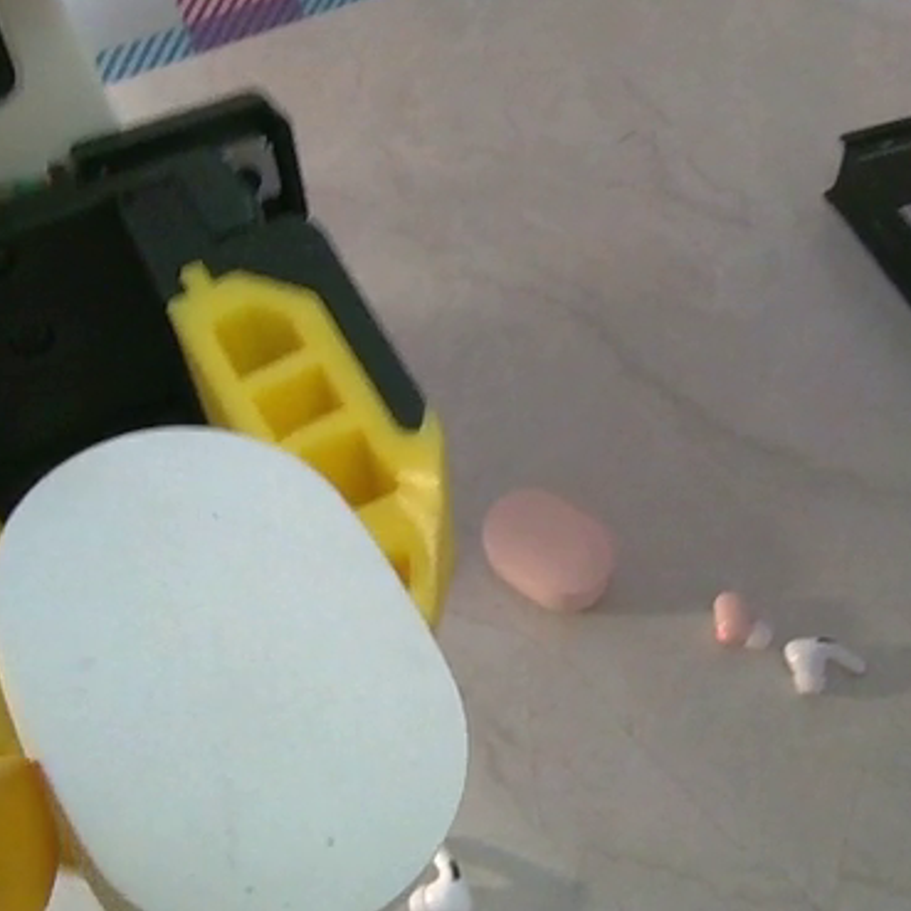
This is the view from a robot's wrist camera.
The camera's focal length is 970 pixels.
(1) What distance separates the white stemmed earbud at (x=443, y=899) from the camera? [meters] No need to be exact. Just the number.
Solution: 0.34
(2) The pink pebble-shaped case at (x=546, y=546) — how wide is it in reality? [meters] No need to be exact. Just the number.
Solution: 0.06
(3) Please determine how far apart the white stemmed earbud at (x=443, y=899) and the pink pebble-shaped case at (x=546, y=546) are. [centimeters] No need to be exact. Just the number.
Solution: 14
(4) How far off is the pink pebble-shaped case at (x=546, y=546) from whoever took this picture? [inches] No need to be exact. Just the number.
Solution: 16
